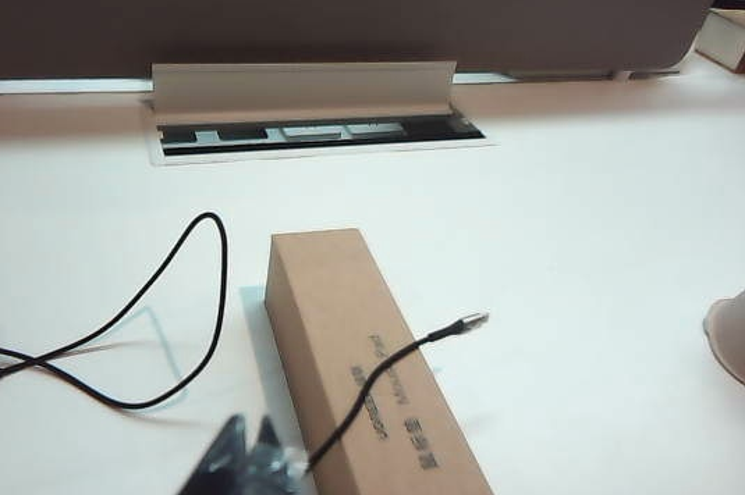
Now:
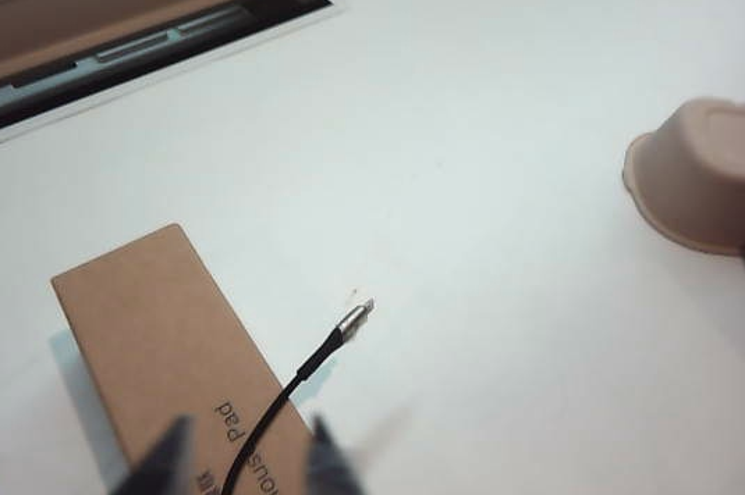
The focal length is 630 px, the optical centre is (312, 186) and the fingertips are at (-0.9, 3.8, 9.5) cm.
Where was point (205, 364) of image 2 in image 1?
[366, 311]
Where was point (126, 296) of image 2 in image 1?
[319, 258]
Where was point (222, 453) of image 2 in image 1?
[370, 360]
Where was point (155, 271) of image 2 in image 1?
[340, 251]
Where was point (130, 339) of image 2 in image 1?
[318, 282]
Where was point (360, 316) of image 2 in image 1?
[477, 321]
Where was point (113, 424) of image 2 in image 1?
[287, 337]
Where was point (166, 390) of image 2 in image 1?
[338, 315]
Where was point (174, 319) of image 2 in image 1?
[349, 280]
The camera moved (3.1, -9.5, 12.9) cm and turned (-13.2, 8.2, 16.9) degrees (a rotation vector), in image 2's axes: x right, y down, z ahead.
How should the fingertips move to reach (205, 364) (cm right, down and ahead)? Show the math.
Same point in image 1: (366, 311)
Lens distortion: small
Without the rotation = (366, 311) rotated by (13.2, -8.2, -16.9) degrees = (289, 158)
Parallax in y = 158 - 364 = -206 px
Pixels from centre = 158 - 186 = -28 px
Depth = (focal length * move down - pixels from centre * move ahead) / parallax = (630 * (-9.5) - (-28) * 12.9) / (-206) = (-5985 - (-361.2)) / (-206) = -5623.8 / (-206) = 27.3 cm
Right of the camera = (x - centre x) * depth / focal length = (205 - 312) * 27.3 / 630 = -4.6 cm
Down from the camera = (y - centre y) * depth / focal length = (364 - 186) * 27.3 / 630 = 7.7 cm
From the fingertips = (right, down, depth) - fingertips = (-4.6, 7.7, 27.3) - (-0.9, 3.8, 9.5) = (-3.7, 3.9, 17.8) cm
Between the fingers? no
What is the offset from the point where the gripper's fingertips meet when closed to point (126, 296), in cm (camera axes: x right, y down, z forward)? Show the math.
Same point in image 1: (319, 258)
Lens distortion: small
Without the rotation = (319, 258) rotated by (13.2, -8.2, -16.9) degrees = (229, 122)
Parallax in y = 122 - 296 = -174 px
Pixels from centre = 122 - 186 = -64 px
Depth = (focal length * move down - pixels from centre * move ahead) / parallax = (630 * (-9.5) - (-64) * 12.9) / (-174) = (-5985 - (-825.6)) / (-174) = -5159.4 / (-174) = 29.7 cm
Right of the camera = (x - centre x) * depth / focal length = (126 - 312) * 29.7 / 630 = -8.8 cm
Down from the camera = (y - centre y) * depth / focal length = (296 - 186) * 29.7 / 630 = 5.2 cm
From the fingertips = (right, down, depth) - fingertips = (-8.8, 5.2, 29.7) - (-0.9, 3.8, 9.5) = (-7.9, 1.4, 20.2) cm
Between the fingers? no
